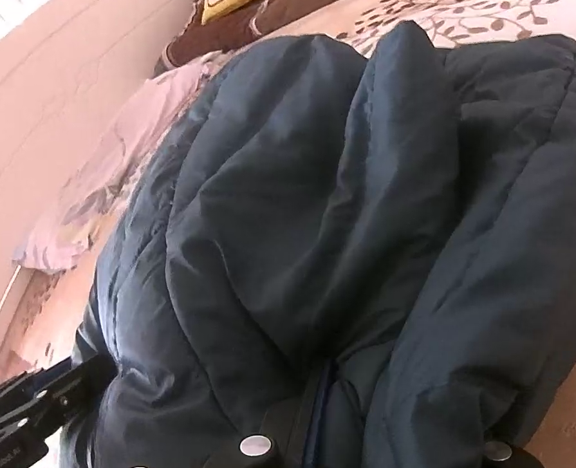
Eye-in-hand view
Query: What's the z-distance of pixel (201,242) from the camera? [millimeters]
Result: Around 128 millimeters.
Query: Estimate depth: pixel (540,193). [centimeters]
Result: About 9.1 centimeters from the camera.
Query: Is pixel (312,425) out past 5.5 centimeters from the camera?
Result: Yes.
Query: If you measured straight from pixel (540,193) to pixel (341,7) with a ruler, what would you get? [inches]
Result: My estimate is 29.4 inches.
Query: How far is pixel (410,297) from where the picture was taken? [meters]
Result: Maybe 0.102 meters.
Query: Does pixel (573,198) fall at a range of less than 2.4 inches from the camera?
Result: No.
